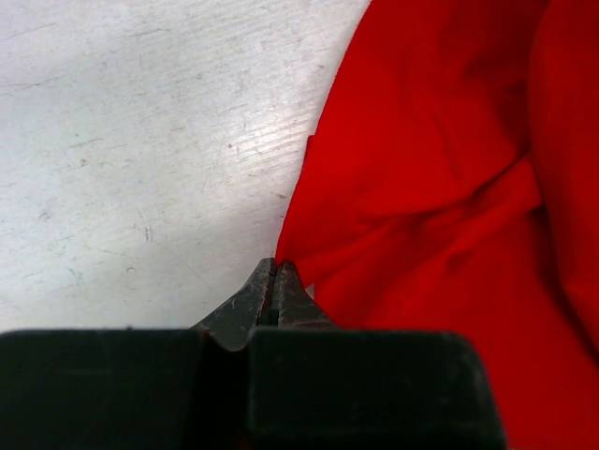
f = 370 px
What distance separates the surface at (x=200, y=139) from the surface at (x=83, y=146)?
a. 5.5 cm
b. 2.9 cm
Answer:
a
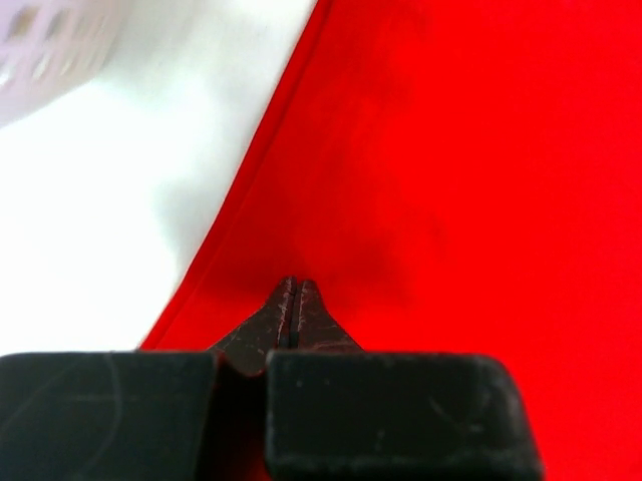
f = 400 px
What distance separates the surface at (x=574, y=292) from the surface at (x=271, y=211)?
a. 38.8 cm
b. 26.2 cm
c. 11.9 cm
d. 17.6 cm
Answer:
c
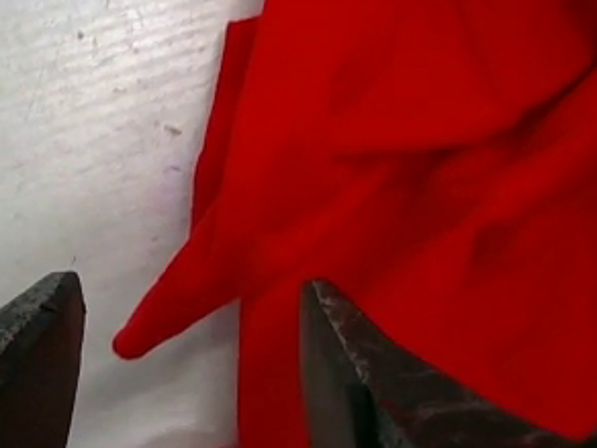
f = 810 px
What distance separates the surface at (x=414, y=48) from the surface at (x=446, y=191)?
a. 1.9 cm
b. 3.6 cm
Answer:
b
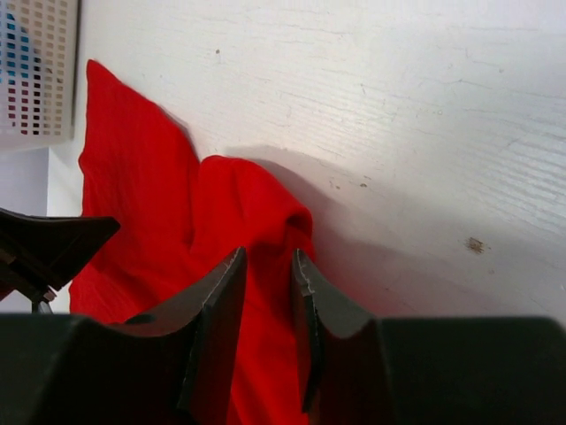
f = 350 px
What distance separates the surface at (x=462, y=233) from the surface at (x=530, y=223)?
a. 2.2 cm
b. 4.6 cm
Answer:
a
